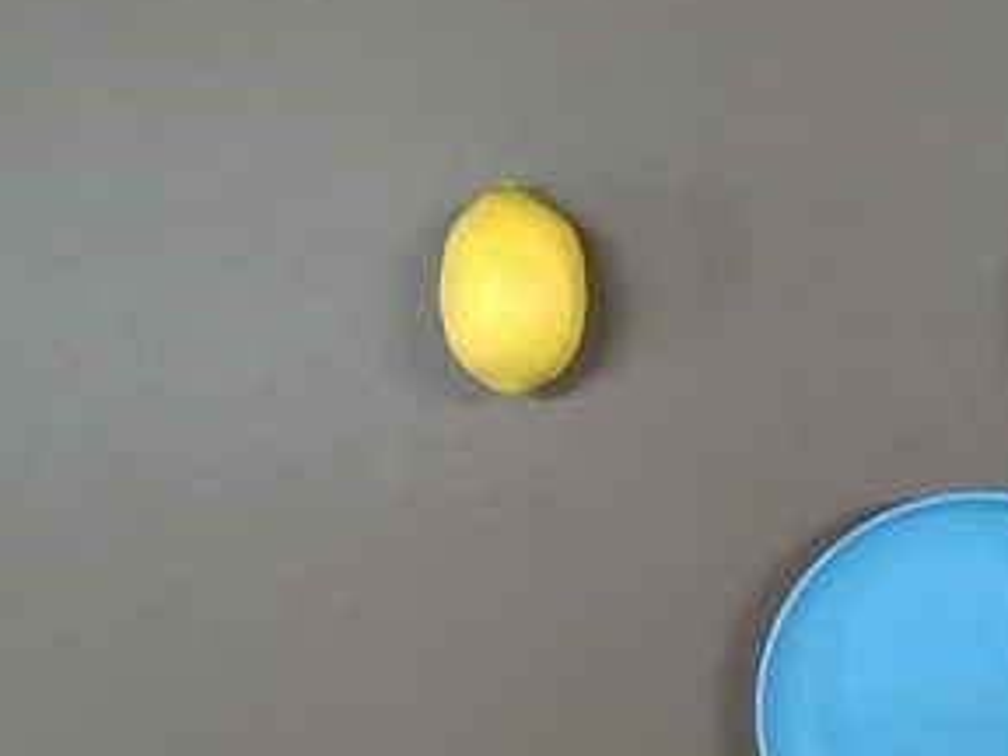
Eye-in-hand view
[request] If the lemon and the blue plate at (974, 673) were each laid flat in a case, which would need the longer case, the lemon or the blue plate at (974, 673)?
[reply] The blue plate.
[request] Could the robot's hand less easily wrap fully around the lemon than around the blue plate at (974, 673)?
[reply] No.
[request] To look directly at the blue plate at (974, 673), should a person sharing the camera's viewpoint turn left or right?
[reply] Right.
